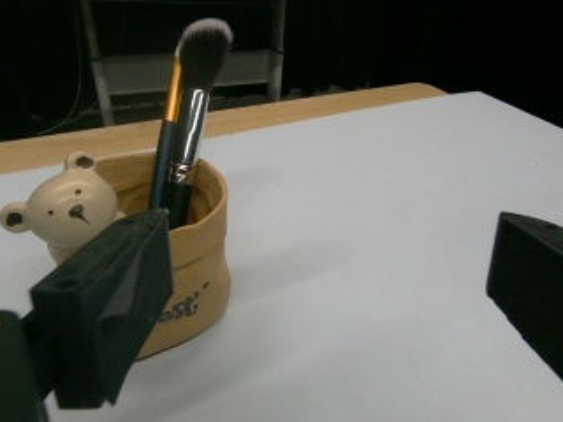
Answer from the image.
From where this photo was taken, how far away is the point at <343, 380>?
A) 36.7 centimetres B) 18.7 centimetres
B) 18.7 centimetres

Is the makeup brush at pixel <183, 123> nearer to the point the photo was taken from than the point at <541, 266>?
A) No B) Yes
A) No

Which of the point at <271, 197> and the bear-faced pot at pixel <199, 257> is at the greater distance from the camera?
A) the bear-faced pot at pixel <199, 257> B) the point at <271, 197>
B) the point at <271, 197>

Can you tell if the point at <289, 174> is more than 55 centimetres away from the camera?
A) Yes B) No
B) No

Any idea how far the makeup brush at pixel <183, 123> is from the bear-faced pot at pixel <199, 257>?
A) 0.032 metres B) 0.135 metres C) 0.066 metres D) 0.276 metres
C) 0.066 metres

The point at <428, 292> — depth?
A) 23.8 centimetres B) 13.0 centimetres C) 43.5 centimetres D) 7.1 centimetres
A) 23.8 centimetres

